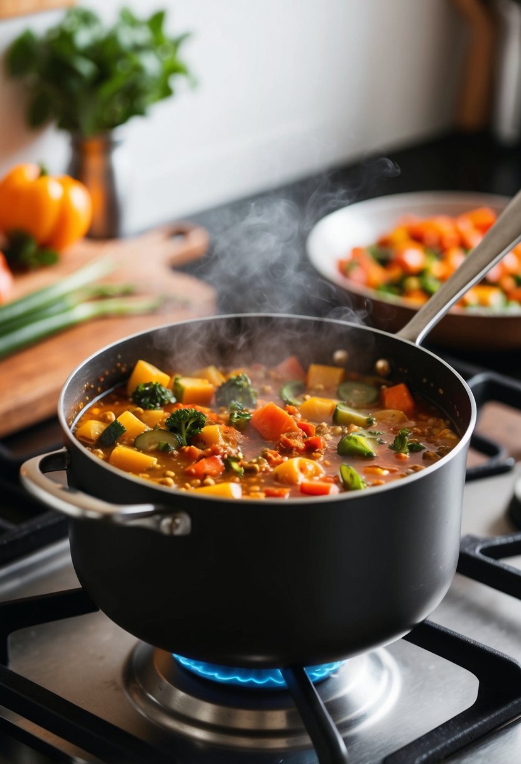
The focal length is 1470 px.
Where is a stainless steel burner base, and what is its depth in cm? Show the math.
Pixel: (254, 707)
Edge pixels: (128, 695), (392, 702)
Size in pixels = √((392 − 128)² + (702 − 695)²) = 264 px
True size ≈ 14.7 cm
Distance from the camera = focal length × true size ÷ size in pixels = 1470 × 14.7 ÷ 264 = 81.9 cm
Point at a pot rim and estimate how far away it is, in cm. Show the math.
Pixel: (274, 502)
Edge pixels: (57, 413), (473, 425)
Size in pixels = √((473 − 57)² + (425 − 413)²) = 416 px
True size ≈ 20.3 cm
Distance from the camera = focal length × true size ÷ size in pixels = 1470 × 20.3 ÷ 416 = 71.7 cm
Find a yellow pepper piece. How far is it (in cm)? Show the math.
Pixel: (297, 470)
Edge pixels: (273, 474), (322, 467)
Size in pixels = √((322 − 273)² + (474 − 467)²) = 49 px
True size ≈ 2.7 cm
Distance from the camera = focal length × true size ÷ size in pixels = 1470 × 2.7 ÷ 49 = 81.0 cm
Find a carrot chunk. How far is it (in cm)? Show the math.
Pixel: (273, 421)
Edge pixels: (251, 416), (298, 428)
Size in pixels = √((298 − 251)² + (428 − 416)²) = 49 px
True size ≈ 2.8 cm
Distance from the camera = focal length × true size ÷ size in pixels = 1470 × 2.8 ÷ 49 = 84.0 cm
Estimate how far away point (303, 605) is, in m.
0.734
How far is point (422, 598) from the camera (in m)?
0.766
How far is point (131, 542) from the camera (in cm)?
74.5
